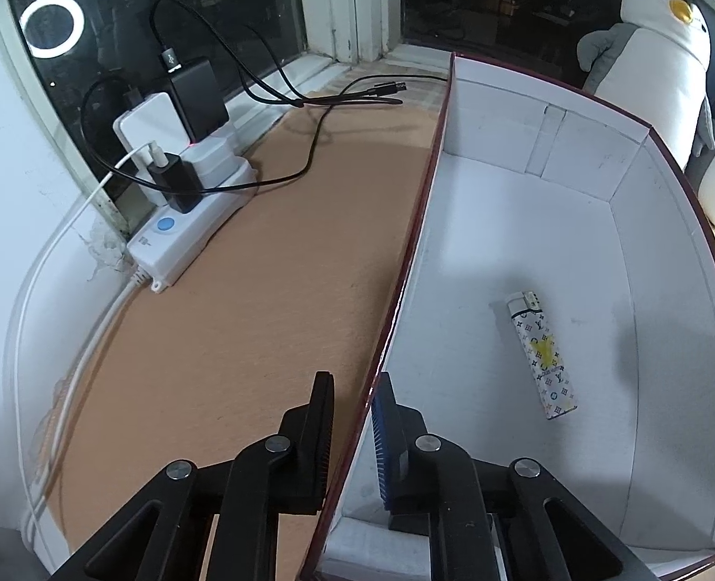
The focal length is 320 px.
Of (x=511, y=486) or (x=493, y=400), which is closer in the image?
(x=511, y=486)

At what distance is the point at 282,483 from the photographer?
0.07m

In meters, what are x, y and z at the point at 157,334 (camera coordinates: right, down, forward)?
(-0.140, 0.030, 0.194)

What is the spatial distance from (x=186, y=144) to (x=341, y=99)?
18.2 cm

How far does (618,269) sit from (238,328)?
0.30m

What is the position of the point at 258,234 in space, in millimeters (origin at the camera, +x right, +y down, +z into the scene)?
(-75, -42, 234)

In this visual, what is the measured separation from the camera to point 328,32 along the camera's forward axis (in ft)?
1.18

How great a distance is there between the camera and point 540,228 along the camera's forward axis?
227mm

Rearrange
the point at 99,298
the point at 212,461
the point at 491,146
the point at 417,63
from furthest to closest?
1. the point at 417,63
2. the point at 491,146
3. the point at 99,298
4. the point at 212,461

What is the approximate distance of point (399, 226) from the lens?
0.762 ft

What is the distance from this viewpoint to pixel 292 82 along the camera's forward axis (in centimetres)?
35.1

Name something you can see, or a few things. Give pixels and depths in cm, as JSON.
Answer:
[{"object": "patterned lighter", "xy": [543, 354], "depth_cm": 16.6}, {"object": "white power strip", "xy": [190, 236], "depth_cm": 21.3}]

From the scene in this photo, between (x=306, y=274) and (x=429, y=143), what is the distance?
18.5 cm

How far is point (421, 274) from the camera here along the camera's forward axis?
0.681 feet

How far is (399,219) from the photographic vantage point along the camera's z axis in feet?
0.78

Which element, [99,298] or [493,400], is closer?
[493,400]

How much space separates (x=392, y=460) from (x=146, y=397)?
17.9 cm

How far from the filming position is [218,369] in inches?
7.13
